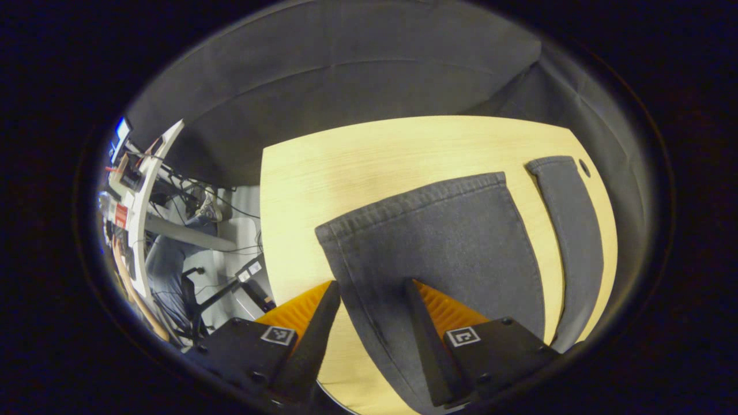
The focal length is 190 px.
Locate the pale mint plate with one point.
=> Not in view.
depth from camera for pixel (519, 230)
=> Approx. 164 millimeters.
